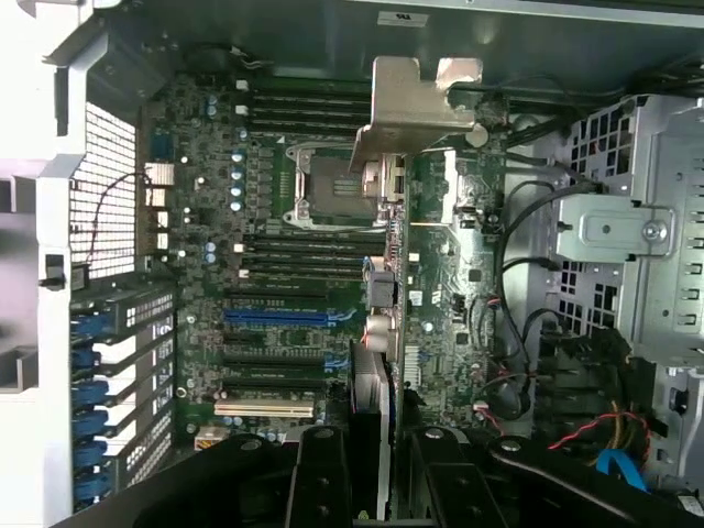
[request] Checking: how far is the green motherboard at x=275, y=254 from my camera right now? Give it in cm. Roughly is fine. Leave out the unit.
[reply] 38
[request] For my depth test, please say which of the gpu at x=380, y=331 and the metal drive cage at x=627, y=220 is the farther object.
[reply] metal drive cage
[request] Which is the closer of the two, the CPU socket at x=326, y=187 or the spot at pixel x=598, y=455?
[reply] spot at pixel x=598, y=455
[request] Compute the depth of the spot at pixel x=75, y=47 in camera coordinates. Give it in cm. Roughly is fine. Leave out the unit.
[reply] 23
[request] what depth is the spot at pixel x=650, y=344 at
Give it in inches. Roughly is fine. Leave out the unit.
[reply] 12
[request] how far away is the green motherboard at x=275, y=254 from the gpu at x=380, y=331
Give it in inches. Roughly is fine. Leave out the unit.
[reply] 10
